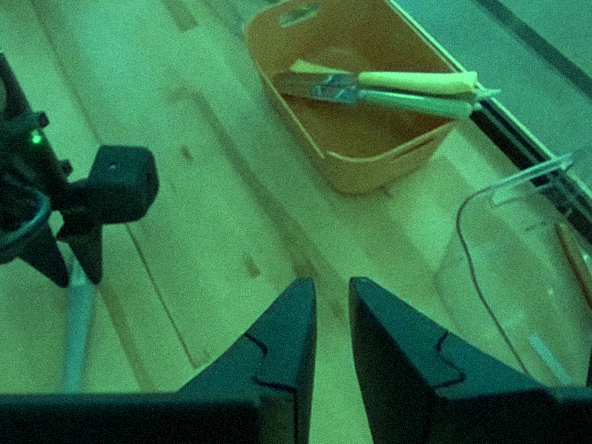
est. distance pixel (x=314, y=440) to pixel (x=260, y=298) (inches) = 4.8
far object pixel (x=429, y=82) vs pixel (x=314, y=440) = pixel (x=429, y=82)
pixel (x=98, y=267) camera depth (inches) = 15.2
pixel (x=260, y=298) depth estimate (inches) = 15.5
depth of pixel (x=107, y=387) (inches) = 14.2
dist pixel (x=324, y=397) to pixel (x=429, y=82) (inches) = 11.0
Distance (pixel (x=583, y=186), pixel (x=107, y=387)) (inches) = 17.9
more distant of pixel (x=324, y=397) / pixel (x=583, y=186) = pixel (x=583, y=186)
